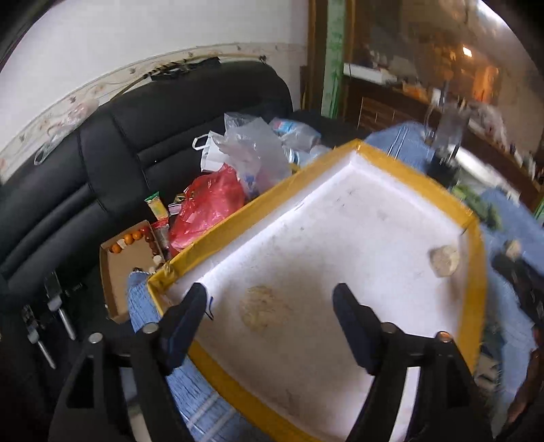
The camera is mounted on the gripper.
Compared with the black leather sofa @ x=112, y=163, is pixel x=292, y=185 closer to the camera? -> Yes
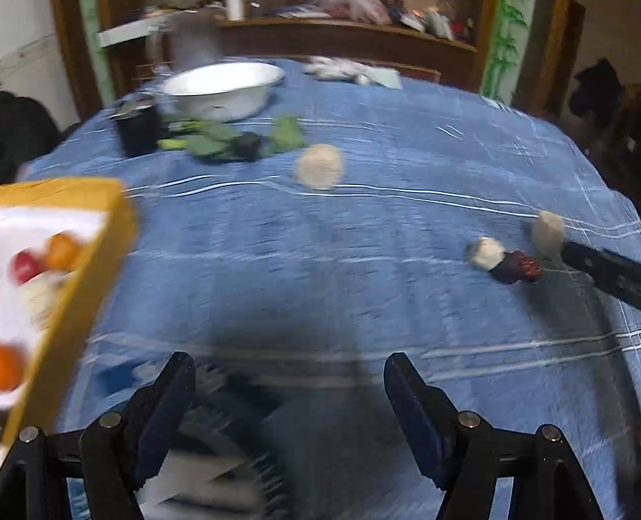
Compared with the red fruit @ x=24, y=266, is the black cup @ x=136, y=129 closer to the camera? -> No
